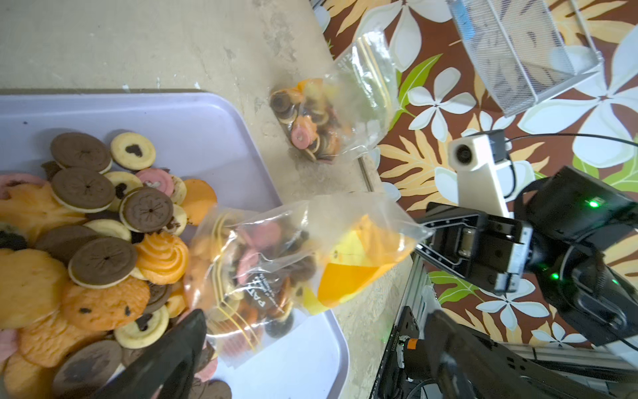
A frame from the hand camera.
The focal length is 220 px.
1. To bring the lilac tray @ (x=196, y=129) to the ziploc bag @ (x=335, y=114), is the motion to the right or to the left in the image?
right
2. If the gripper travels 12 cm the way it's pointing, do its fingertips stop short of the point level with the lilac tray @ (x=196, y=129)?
yes
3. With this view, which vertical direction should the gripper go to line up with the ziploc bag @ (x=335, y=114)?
up
